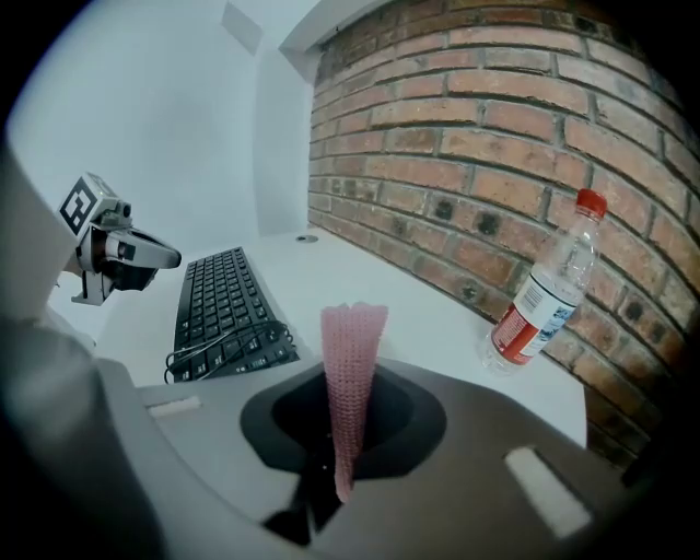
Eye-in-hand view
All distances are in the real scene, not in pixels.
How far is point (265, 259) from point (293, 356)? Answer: About 28 cm.
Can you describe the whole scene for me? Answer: A white desk stands against a brick wall, with a black keyboard and its cable on the left and a clear plastic bottle with a red cap on the right. A pink, textured piece of material is in the middle near the gripper, and another robotic gripper with a black-and-white square marker is visible on the left.
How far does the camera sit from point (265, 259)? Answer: 35 cm.
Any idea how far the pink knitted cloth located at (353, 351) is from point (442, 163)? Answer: Around 32 cm, point to point.
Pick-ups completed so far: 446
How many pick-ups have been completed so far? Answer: 446 pick-ups have been completed so far.
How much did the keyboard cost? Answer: I can't tell the keyboard's price from a photo.
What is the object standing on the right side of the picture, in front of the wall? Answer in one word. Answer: Bottle
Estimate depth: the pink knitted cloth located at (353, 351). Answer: Looks like 7 cm.
